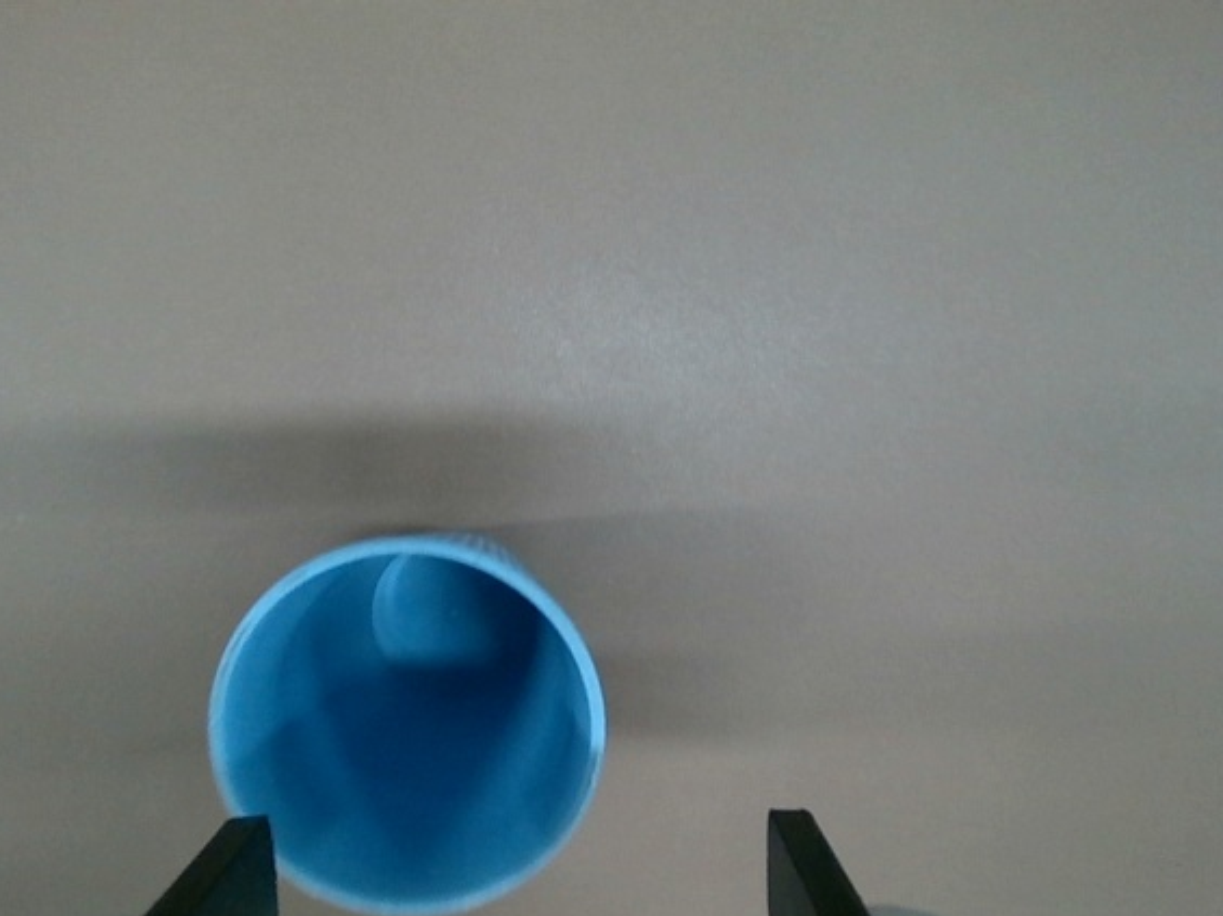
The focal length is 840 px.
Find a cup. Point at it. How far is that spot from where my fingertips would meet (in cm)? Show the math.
Where the fingertips would meet: pixel (521, 828), depth ≈ 16.4 cm
Cup: pixel (410, 704), depth ≈ 26.9 cm
Forward = object depth − fingertip depth = 26.9 − 16.4 = 10.5 cm
Right of the fingertips ≈ -4.3 cm
Down from the fingertips ≈ -0.1 cm
Total distance = √(forward² + right² + down²) = √(10.5² + (-4.3)² + (-0.1)²) = 11.3 cm
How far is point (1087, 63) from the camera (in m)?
0.265
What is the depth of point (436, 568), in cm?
27.9
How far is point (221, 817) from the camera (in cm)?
28.6
